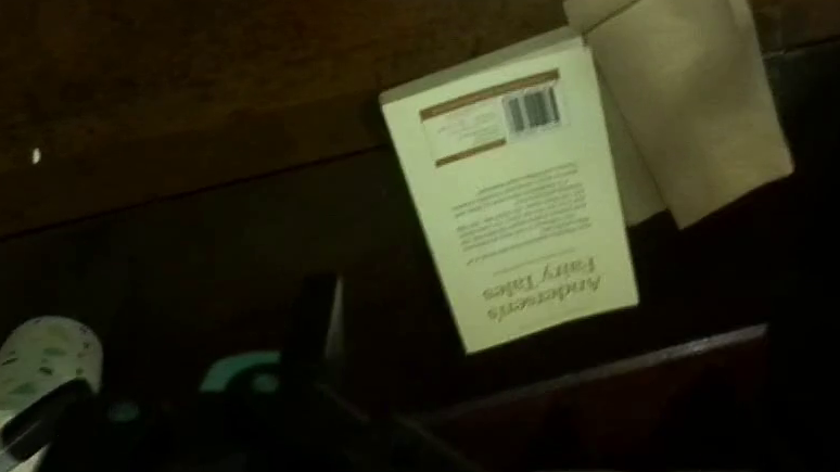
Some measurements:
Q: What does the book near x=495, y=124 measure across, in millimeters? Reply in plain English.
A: The book near x=495, y=124 has a width of 127 mm.
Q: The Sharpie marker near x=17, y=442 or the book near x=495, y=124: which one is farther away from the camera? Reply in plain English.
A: Checking the Sharpie marker near x=17, y=442 against the book near x=495, y=124, the farther from the camera turns out to be the book.
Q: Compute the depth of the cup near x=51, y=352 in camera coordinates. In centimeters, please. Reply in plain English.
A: From the viewpoint of this photo, the cup near x=51, y=352 is 47.3 cm away.
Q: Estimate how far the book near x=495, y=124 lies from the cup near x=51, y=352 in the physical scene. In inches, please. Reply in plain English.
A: The distance separating the cup near x=51, y=352 and the book near x=495, y=124 is roughly 11.7 in.
